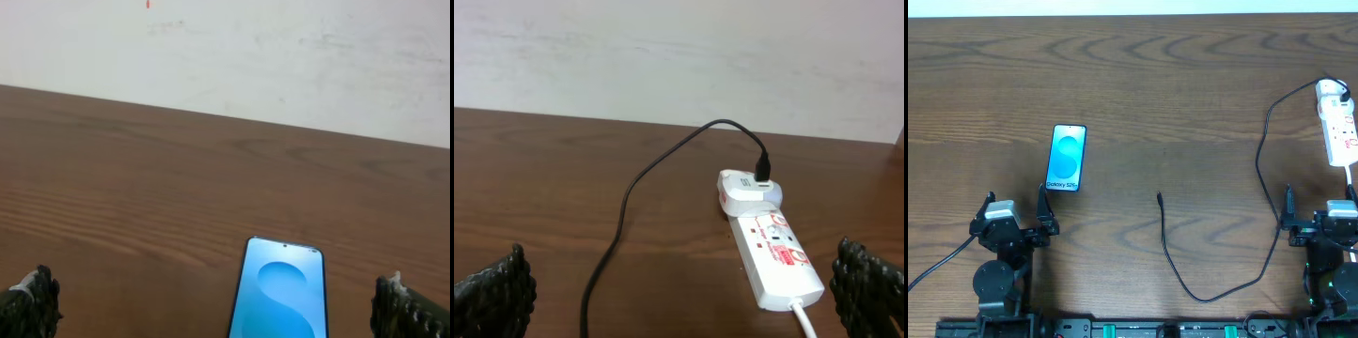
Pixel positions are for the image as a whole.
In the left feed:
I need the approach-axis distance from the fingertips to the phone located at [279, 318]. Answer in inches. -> 5.0
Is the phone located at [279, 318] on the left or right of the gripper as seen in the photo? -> right
